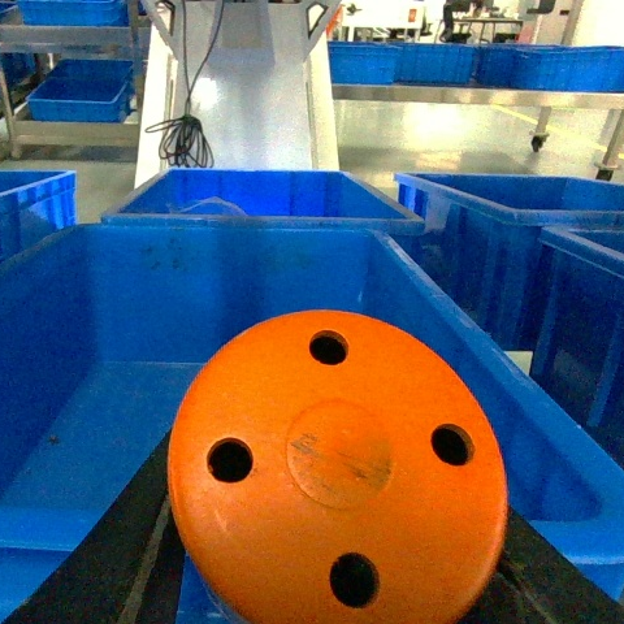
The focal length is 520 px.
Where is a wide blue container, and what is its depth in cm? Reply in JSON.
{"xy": [485, 220], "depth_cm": 62.5}
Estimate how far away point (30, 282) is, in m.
0.425
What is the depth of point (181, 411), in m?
0.072
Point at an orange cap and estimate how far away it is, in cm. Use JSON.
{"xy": [338, 484], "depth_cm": 6.3}
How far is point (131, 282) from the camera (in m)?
0.549
